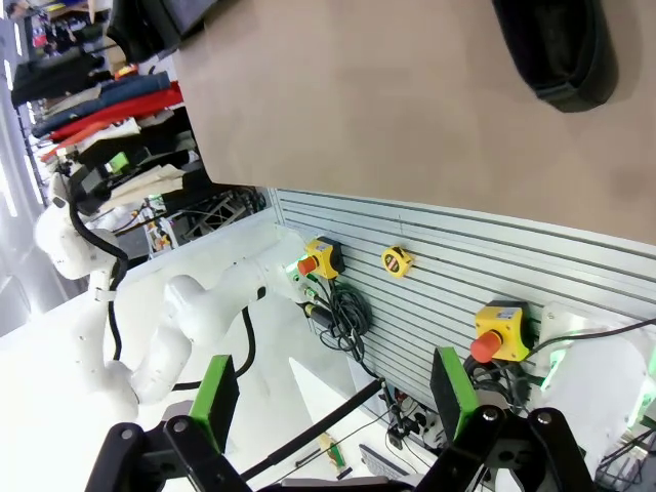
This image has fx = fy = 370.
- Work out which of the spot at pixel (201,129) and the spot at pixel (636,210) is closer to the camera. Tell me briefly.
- It looks like the spot at pixel (636,210) is nearer.
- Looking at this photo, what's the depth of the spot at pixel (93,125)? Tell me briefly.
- Somewhere near 141.1 cm.
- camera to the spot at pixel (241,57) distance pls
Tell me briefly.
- I'd estimate 60.8 cm.
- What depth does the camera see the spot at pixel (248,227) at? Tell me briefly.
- Its depth is about 215.1 cm.
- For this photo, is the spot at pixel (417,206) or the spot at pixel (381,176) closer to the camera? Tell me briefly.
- Should be the spot at pixel (381,176).
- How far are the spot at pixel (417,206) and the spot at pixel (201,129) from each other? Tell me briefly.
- ~63.3 cm
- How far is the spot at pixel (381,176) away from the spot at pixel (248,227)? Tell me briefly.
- They're about 176.8 cm apart.
